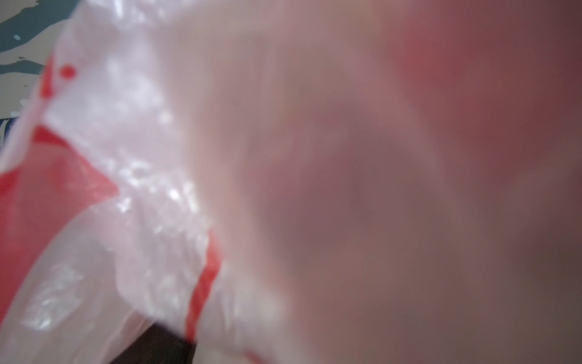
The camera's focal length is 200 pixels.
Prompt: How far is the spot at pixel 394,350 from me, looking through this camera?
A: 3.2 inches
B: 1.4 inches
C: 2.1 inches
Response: A

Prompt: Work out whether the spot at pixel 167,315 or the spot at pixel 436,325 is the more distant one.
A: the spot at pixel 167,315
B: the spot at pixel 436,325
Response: B

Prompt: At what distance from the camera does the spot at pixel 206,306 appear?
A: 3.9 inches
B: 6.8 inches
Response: A

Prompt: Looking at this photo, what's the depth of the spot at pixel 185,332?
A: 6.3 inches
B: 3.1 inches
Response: B

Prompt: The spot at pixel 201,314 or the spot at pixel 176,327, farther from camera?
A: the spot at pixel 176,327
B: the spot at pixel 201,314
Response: B

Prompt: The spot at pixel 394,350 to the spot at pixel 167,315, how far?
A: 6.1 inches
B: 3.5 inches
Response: B

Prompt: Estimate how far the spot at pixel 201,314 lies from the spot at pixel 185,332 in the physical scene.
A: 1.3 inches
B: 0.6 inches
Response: B

